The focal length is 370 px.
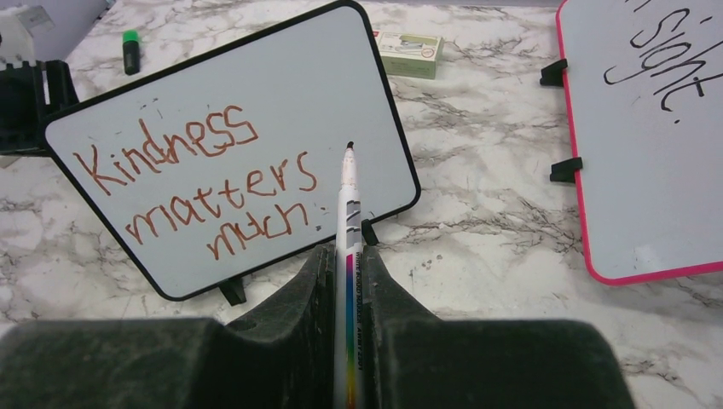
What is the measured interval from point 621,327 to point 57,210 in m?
0.691

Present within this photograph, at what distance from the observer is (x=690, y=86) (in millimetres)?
323

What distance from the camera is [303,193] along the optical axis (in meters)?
0.369

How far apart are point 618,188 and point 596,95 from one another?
124 millimetres

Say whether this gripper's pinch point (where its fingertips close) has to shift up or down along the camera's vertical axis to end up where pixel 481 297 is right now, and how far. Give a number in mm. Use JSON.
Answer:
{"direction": "down", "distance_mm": 72}

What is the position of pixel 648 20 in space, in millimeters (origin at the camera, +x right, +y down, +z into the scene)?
(298, -195, 384)

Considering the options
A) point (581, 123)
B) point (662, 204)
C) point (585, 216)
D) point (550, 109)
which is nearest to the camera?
point (662, 204)

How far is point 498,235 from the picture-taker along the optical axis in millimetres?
398

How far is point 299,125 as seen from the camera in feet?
1.126

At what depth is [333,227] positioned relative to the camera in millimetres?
388

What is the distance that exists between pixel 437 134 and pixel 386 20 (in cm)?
25.0

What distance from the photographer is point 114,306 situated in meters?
0.425

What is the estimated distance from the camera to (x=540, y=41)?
1.726 feet

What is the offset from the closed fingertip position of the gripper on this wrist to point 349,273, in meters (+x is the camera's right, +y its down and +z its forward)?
(0.001, 0.001, -0.041)

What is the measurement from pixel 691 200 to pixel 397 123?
0.247 meters

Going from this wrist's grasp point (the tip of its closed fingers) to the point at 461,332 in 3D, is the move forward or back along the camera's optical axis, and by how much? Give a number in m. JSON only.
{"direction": "back", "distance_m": 0.115}

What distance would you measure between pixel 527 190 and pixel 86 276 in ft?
1.759

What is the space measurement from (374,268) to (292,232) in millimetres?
280

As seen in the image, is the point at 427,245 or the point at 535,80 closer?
the point at 427,245

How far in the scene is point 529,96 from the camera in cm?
48.1

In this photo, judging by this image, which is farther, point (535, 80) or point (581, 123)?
point (535, 80)

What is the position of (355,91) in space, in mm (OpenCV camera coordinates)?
(-8, -105, 339)

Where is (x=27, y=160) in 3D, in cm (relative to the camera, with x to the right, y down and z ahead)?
(-51.7, -7.1, 56.3)

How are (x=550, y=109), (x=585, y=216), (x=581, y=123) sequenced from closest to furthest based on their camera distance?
(x=585, y=216)
(x=581, y=123)
(x=550, y=109)

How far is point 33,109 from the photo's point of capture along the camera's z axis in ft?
1.281

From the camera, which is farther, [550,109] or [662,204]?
[550,109]

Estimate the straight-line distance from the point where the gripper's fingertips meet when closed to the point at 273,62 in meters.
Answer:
0.232
